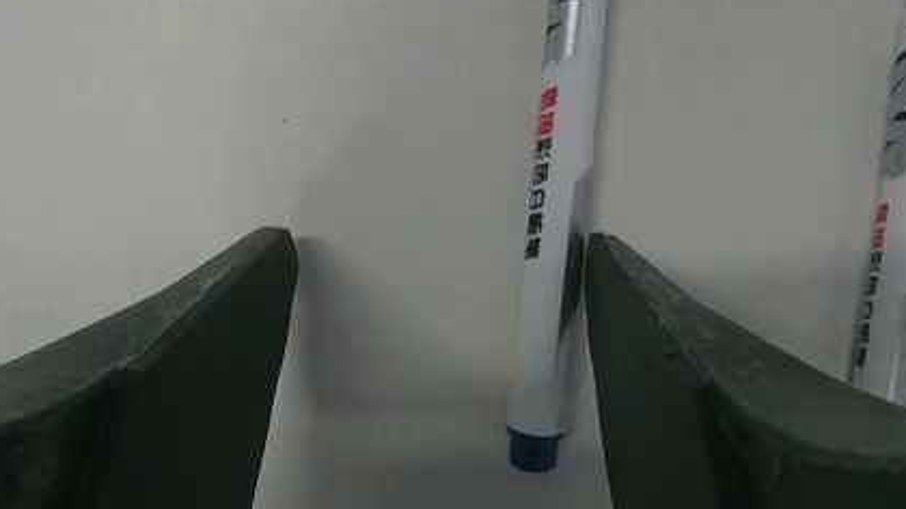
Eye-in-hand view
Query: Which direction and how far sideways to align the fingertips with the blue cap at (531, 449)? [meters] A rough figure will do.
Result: right 0.01
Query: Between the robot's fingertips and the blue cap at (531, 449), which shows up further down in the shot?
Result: the blue cap at (531, 449)
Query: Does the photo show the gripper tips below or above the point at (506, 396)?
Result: above
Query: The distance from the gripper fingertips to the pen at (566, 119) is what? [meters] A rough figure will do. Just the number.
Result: 0.03
